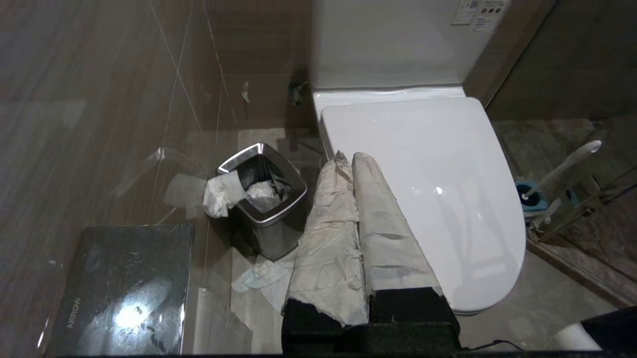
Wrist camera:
Please report the distance between the lens and point 84,341.
1. 43 centimeters 2. 26 centimeters 3. 73 centimeters 4. 123 centimeters
Answer:
2.
How much distance lies between point 420,225 and point 72,148, point to point?
1. 14 centimeters 2. 54 centimeters 3. 22 centimeters 4. 34 centimeters
Answer:
2.
depth from camera for point 232,272
1. 100 centimeters 2. 69 centimeters 3. 47 centimeters
Answer:
1.
What depth does the camera see point 227,143 at?
1. 234 centimeters 2. 107 centimeters
Answer:
2.
What's the distance from my viewpoint to point 172,80?
1. 127 centimeters 2. 58 centimeters
Answer:
2.
